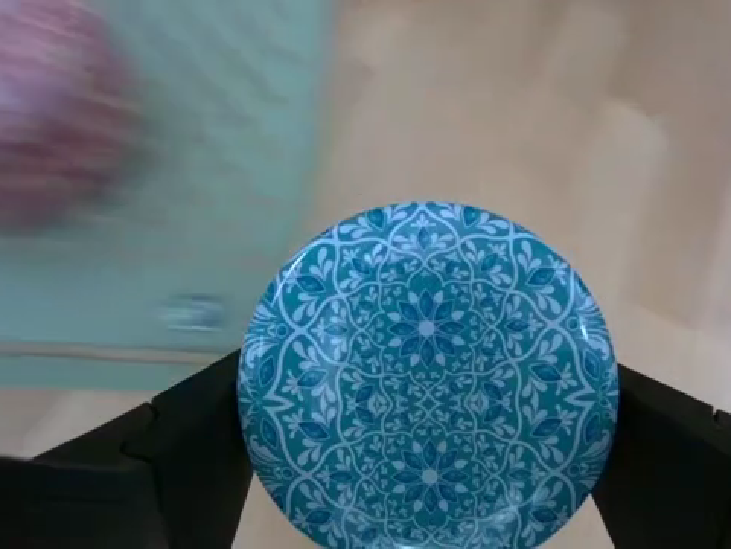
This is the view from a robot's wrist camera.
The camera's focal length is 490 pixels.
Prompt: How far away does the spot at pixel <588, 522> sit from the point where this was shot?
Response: 24.1 cm, roughly.

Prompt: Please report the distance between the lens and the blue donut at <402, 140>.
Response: I can't answer that: there isn't a blue donut in the photo.

